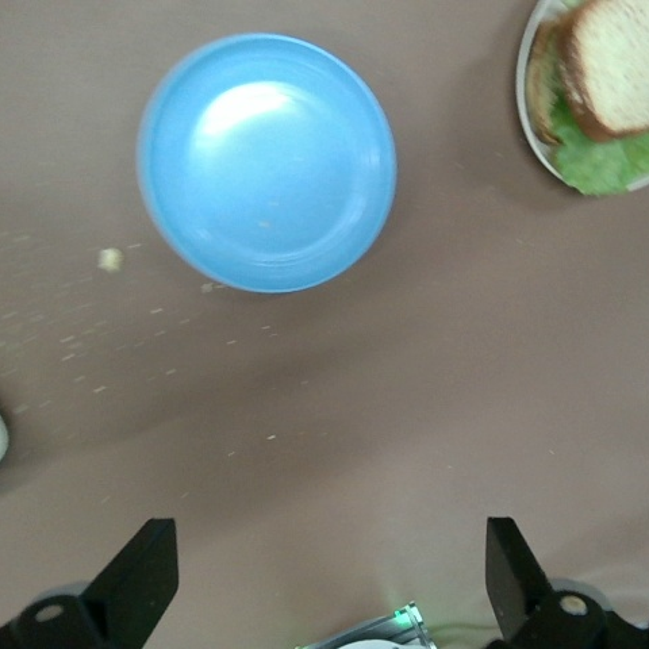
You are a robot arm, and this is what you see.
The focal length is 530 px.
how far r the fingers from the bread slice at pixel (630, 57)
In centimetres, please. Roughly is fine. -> Approximately 43 centimetres
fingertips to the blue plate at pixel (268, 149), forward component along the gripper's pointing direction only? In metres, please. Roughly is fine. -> Approximately 0.28 metres
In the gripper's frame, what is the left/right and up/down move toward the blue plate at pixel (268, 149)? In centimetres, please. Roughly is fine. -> Left 7 centimetres, up 19 centimetres
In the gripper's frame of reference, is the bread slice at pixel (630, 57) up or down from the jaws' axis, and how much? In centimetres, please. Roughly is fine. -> Up 25 centimetres
